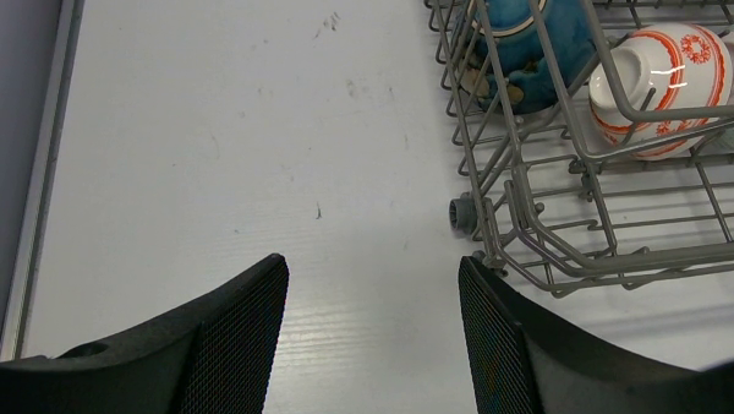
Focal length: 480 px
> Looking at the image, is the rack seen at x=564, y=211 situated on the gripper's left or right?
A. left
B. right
B.
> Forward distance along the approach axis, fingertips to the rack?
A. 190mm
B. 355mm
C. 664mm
A.
